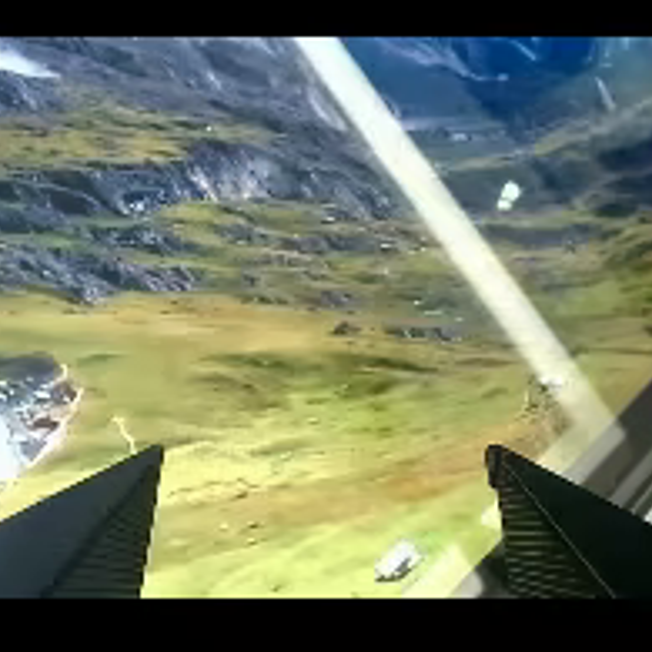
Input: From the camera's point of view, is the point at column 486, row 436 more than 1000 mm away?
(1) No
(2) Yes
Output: (1)
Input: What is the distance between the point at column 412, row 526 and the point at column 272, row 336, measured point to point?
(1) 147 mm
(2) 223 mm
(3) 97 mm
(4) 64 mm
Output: (1)
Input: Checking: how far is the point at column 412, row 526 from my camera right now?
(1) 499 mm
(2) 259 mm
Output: (1)
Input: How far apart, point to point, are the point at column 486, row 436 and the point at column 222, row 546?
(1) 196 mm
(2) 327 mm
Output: (1)
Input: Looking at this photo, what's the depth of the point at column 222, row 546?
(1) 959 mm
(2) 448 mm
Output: (2)
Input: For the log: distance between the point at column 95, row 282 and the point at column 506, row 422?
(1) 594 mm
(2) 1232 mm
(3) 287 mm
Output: (3)
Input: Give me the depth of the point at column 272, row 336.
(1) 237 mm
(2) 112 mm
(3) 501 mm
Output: (3)
